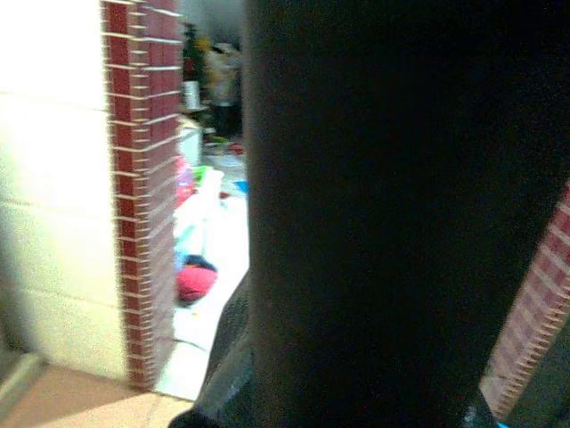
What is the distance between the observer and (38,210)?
0.777 meters

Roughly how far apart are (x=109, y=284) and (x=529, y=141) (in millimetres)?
888

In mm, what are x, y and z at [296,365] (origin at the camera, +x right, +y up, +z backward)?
(2, -31, -74)

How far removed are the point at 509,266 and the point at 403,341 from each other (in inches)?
0.95

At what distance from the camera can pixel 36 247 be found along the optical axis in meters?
0.817

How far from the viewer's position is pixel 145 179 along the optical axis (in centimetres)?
70.3

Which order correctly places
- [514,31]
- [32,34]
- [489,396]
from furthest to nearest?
[489,396]
[32,34]
[514,31]

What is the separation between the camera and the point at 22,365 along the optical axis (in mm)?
902

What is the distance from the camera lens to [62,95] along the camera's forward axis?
66.2 centimetres

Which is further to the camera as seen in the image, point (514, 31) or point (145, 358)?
point (145, 358)

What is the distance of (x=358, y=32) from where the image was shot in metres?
0.057

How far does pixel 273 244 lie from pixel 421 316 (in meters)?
0.030

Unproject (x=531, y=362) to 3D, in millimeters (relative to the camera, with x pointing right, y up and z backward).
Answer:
(519, -320, -767)

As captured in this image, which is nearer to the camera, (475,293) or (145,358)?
(475,293)

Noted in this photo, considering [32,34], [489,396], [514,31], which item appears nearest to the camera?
[514,31]

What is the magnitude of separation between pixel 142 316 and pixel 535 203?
88.5 centimetres

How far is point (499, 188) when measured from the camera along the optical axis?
62 millimetres

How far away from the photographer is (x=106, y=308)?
0.845 meters

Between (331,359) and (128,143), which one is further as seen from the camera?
(128,143)

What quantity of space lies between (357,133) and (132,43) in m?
0.657

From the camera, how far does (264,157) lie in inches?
2.63

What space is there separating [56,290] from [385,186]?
3.238ft

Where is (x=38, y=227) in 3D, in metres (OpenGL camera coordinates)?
(-0.538, -0.038, -0.795)
